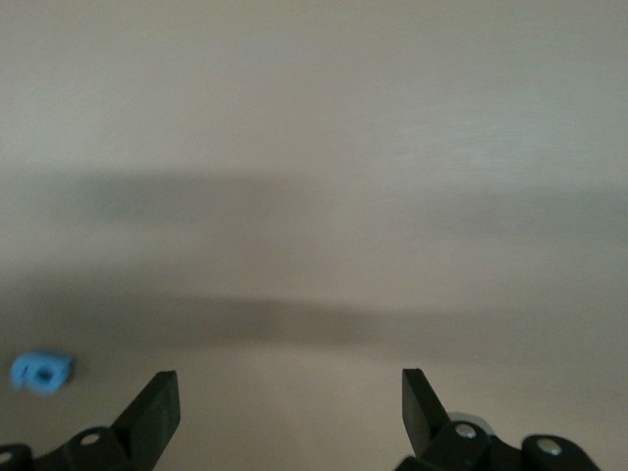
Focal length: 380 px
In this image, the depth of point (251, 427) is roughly 260 mm.
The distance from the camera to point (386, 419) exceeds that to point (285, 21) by 40 mm.
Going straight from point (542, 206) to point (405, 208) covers 84 mm.
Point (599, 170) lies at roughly 229 mm from the camera.
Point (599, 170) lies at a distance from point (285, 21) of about 208 mm.
